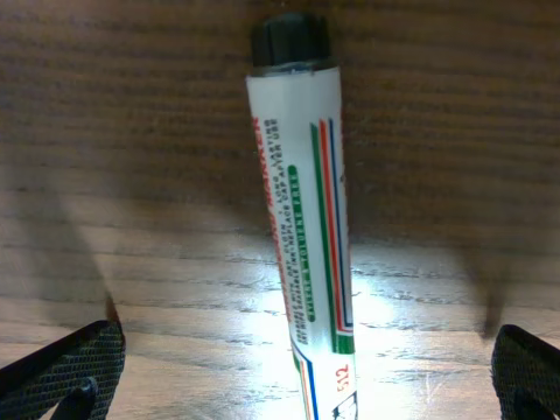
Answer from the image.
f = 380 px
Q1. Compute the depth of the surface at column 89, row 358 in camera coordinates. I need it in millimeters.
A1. I'd estimate 87 mm.

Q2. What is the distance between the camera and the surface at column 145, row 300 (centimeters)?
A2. The depth is 9.5 cm.

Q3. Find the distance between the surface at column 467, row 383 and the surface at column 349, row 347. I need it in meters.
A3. Looks like 0.048 m.

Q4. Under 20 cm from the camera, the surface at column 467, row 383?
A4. yes

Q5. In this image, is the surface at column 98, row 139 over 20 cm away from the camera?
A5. no

